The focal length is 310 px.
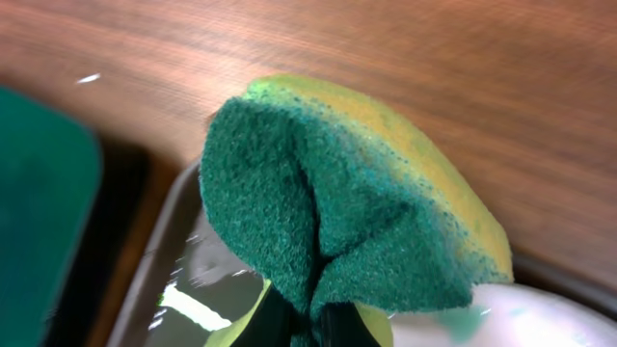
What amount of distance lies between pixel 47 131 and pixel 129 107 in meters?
0.06

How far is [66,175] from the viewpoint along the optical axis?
19.9 centimetres

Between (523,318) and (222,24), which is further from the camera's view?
(222,24)

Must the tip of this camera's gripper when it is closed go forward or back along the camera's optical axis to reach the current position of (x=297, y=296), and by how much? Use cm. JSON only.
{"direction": "back", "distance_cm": 2.2}

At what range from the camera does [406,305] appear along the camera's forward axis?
7.7 centimetres

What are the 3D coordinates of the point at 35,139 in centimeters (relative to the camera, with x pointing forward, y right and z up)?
(20.5, -18.2, 2.3)

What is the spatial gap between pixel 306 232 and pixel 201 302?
13.0 centimetres

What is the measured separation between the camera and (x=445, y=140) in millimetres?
152

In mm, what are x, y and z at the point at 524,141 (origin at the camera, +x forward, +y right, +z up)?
(145, 100, 15)

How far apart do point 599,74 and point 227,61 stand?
0.18m

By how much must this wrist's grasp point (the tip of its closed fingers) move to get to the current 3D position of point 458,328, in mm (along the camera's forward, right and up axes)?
(50, 70, -38)

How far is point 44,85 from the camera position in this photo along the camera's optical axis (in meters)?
0.21

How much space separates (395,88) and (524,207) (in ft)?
0.27

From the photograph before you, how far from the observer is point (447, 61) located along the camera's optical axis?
15.3 cm

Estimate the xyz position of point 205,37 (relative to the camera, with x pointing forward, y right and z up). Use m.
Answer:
(0.182, -0.061, 0.080)

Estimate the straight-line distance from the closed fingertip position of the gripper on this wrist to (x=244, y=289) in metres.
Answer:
0.09

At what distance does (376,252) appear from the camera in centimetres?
7.7

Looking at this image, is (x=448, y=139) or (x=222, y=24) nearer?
(x=448, y=139)

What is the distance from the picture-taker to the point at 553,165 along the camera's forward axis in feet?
0.47

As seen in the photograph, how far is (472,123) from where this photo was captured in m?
0.15

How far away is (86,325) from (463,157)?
23.9cm

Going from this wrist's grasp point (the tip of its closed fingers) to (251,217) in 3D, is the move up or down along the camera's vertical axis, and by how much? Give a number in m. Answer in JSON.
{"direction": "up", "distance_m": 0.023}

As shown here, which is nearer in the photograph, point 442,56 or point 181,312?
point 442,56

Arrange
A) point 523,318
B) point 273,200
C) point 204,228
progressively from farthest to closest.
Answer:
point 204,228 → point 523,318 → point 273,200

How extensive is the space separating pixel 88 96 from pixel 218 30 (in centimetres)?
9.7

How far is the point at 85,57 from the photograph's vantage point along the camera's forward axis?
0.20m

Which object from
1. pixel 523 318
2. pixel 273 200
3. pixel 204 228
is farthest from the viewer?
pixel 204 228
